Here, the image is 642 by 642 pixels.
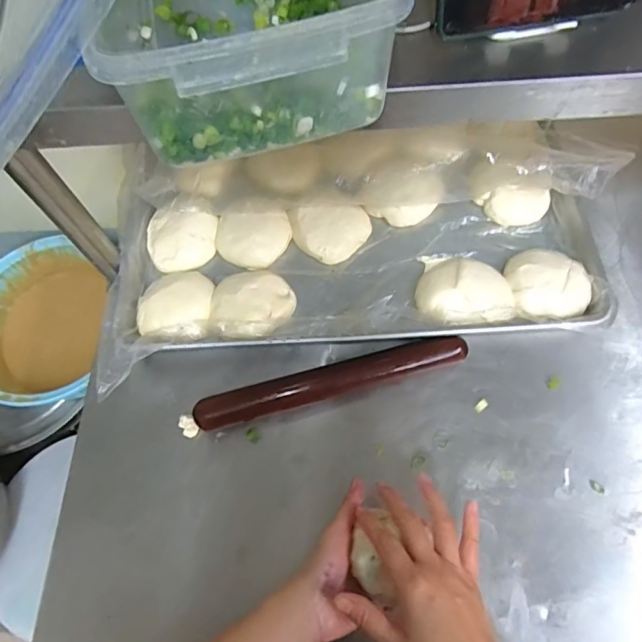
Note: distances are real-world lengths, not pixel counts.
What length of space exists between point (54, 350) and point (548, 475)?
1.077 metres

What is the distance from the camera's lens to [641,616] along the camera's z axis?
46.7cm

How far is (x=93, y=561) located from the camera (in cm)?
51.8

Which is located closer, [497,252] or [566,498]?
[566,498]

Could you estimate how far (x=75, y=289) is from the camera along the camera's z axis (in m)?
1.093

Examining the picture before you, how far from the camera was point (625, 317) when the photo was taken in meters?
0.609

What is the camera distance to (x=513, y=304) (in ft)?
1.933

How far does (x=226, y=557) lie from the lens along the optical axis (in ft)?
1.713

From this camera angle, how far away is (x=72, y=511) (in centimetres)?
53.7

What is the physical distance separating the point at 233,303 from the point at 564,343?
0.417 meters

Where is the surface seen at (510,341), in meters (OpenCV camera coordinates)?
(0.236, 0.026, 0.592)

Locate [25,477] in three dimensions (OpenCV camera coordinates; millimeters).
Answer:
(-607, 321, 978)

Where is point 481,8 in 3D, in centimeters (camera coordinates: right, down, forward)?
(12.6, -24.4, 37.2)

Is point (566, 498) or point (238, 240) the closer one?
point (566, 498)

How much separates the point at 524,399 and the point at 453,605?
0.280 meters

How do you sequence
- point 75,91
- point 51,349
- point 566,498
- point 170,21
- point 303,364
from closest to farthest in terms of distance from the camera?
point 75,91, point 170,21, point 566,498, point 303,364, point 51,349

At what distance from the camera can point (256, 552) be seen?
525 millimetres

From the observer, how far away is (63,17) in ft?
0.875

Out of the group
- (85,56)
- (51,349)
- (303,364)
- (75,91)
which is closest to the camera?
(85,56)

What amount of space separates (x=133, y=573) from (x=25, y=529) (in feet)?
1.998

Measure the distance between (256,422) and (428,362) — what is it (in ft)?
0.719

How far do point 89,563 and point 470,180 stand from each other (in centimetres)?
68.1

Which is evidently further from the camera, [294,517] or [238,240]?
[238,240]
